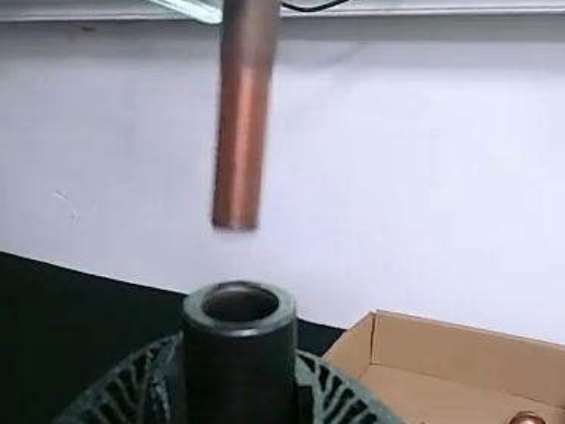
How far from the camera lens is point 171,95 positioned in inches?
22.89

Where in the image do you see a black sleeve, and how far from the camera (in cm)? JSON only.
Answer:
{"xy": [237, 388], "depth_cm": 11.4}

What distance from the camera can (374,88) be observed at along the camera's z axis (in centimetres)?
50.4

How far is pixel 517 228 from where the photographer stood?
47.7cm

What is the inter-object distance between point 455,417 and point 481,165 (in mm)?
171

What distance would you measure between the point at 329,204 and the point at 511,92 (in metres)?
0.15

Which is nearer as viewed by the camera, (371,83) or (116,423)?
(116,423)

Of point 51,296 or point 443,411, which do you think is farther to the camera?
point 51,296

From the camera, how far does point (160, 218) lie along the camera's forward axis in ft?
2.02

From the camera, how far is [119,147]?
619mm

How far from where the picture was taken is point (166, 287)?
2.067 ft

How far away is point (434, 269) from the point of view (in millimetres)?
509

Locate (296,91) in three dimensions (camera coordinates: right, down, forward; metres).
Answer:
(0.010, -0.092, 0.532)

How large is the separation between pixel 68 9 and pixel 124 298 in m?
0.26

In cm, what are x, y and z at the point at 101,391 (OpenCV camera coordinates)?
(-2.9, 2.9, 10.7)

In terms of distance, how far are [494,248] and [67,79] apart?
405 mm

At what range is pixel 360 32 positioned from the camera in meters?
0.50
